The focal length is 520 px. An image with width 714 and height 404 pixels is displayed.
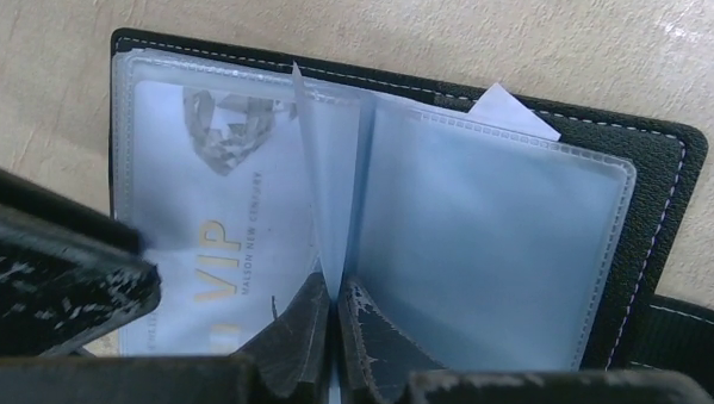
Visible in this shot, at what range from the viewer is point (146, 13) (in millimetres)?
154

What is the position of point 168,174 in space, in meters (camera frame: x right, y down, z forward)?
(-0.054, -0.008, 0.147)

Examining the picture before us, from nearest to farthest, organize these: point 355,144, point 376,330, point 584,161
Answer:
point 376,330 → point 584,161 → point 355,144

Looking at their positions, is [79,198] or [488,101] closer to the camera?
[488,101]

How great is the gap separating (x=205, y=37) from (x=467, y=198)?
0.288 feet

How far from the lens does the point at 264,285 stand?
0.156m

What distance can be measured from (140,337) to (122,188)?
5.3 centimetres

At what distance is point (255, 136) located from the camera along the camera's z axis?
142 millimetres

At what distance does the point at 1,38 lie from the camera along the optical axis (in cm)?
17.8

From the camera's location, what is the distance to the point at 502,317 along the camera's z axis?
0.131 m

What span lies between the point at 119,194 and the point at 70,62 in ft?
0.183

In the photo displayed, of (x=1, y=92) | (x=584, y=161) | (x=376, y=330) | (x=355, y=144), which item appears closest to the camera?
(x=376, y=330)

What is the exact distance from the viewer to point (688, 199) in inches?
4.53

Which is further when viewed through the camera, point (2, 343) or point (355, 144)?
point (355, 144)

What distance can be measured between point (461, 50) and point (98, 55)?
0.117 m

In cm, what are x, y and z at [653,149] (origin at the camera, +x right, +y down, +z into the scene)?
(6.5, -1.1, 11.4)

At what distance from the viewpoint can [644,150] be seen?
0.376ft

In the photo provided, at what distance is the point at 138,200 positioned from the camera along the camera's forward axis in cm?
14.9

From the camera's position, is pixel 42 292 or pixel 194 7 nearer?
pixel 42 292

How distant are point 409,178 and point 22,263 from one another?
0.287 feet

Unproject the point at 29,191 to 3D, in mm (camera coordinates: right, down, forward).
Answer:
(-75, -2, 115)

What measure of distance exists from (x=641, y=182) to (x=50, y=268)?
0.129 metres

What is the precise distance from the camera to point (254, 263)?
15.4 cm
